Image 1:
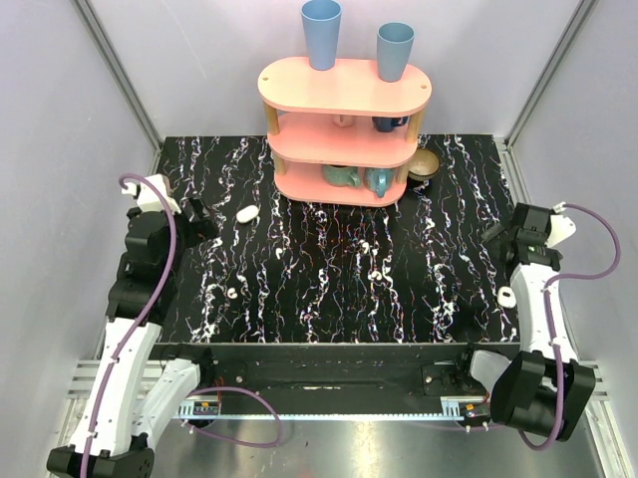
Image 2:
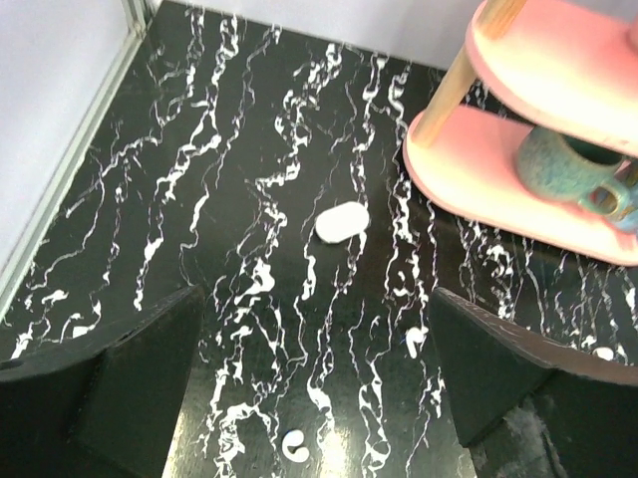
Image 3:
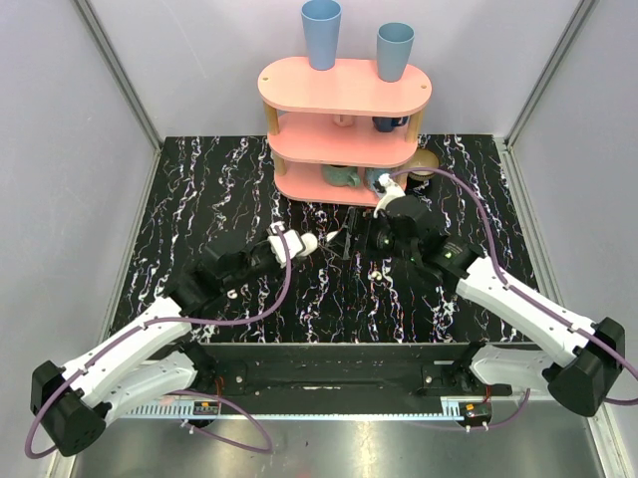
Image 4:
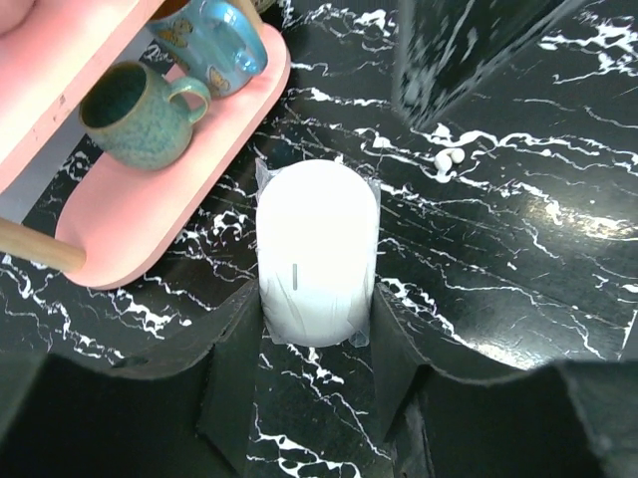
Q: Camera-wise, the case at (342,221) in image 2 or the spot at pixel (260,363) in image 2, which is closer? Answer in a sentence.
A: The spot at pixel (260,363) in image 2 sits closer.
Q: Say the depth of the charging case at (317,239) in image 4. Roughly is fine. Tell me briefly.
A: 0.12m or so.
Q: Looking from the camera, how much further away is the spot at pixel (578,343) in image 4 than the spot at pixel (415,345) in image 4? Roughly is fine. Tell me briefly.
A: by 0.21m
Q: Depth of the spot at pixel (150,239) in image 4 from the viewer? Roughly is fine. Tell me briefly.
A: Depth: 0.43m.
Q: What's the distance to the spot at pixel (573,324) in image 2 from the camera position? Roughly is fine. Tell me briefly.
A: Close to 0.48m.
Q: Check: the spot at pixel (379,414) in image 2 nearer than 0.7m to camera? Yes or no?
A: Yes
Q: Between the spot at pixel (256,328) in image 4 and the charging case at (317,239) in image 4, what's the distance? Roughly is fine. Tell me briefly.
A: Estimated: 0.03m.
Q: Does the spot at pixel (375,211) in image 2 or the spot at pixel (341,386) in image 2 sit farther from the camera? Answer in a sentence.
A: The spot at pixel (375,211) in image 2, it's more distant.
